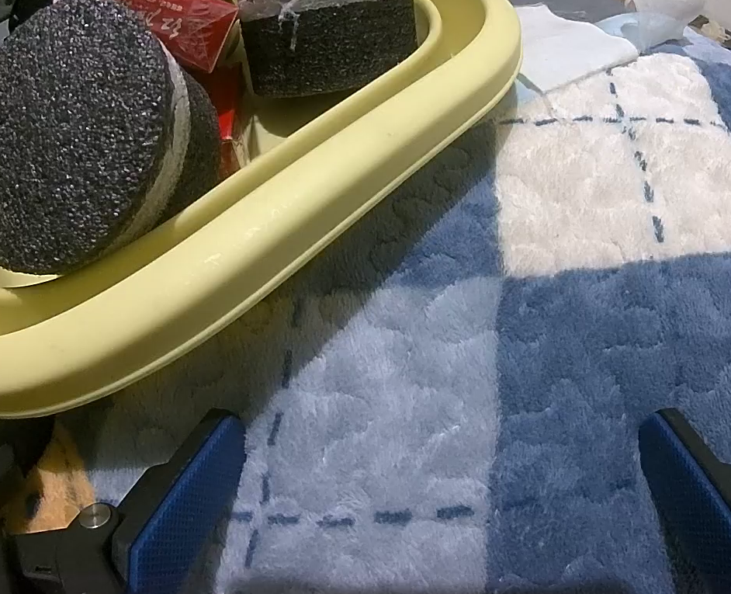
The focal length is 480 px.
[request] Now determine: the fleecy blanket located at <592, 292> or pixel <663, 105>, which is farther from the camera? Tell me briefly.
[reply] Depth comparison of the fleecy blanket located at <592, 292> and pixel <663, 105>: the farther is pixel <663, 105>.
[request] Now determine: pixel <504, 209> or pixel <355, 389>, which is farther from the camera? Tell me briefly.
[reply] Depth comparison of pixel <504, 209> and pixel <355, 389>: the farther is pixel <504, 209>.
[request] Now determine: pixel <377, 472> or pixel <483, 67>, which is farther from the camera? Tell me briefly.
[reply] Depth comparison of pixel <377, 472> and pixel <483, 67>: the farther is pixel <483, 67>.
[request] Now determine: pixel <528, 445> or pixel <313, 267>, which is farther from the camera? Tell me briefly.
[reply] Depth comparison of pixel <528, 445> and pixel <313, 267>: the farther is pixel <313, 267>.
